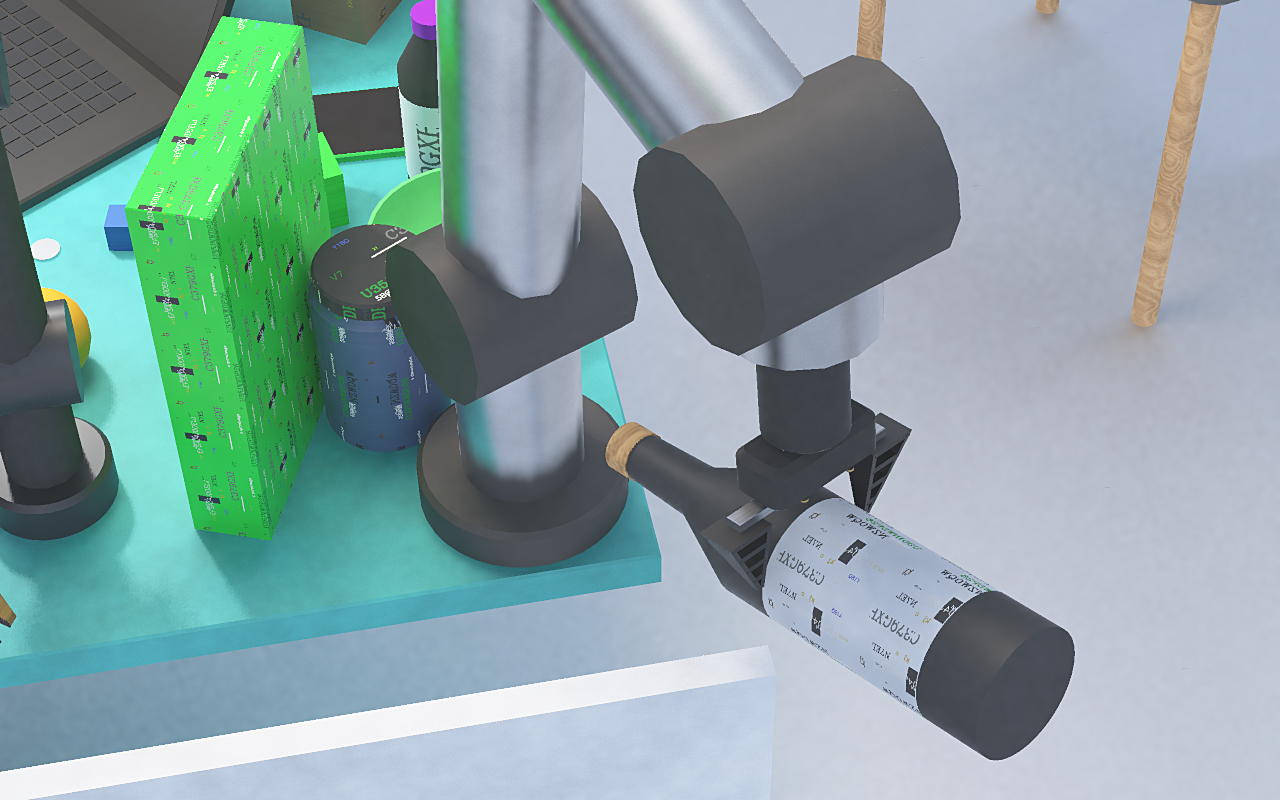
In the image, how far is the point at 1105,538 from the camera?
245.9 cm

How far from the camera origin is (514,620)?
7.862 ft

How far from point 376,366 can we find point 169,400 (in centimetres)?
14.3

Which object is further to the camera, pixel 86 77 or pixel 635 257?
pixel 635 257

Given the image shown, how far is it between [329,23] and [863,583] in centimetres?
90.8

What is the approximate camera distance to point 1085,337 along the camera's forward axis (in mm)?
2648

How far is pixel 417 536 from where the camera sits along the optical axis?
1654 mm

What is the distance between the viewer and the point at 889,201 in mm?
1163

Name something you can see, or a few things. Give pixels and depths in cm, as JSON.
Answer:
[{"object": "jar", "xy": [367, 345], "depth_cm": 162.1}, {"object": "bottle", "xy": [877, 603], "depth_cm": 126.6}]

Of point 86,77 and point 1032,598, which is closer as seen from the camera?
point 86,77

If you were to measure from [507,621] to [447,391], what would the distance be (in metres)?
0.880

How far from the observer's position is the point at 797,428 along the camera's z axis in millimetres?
1256

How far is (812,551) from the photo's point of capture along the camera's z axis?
1.297 metres

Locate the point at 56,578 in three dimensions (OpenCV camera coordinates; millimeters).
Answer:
(-384, 118, 1632)

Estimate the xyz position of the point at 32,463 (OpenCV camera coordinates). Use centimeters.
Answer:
(-39.7, 4.2, 162.1)

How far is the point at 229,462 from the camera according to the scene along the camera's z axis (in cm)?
159.9

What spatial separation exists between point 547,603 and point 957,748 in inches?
16.55

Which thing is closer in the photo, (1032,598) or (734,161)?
(734,161)
